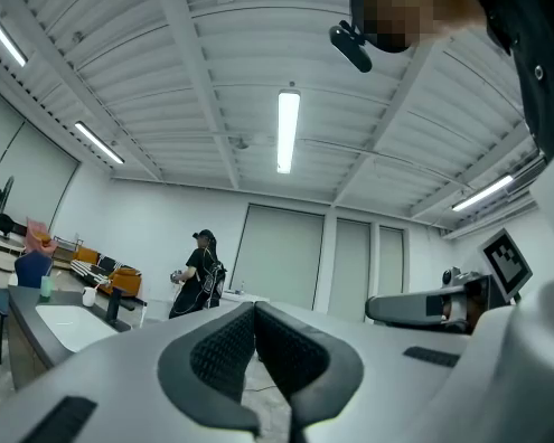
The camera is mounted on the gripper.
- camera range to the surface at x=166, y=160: 285.4 cm
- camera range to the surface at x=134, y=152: 239.2 cm
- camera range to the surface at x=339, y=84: 134.7 cm
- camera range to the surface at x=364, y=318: 294.8 cm
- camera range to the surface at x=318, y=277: 309.2 cm
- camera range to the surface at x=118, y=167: 316.8 cm
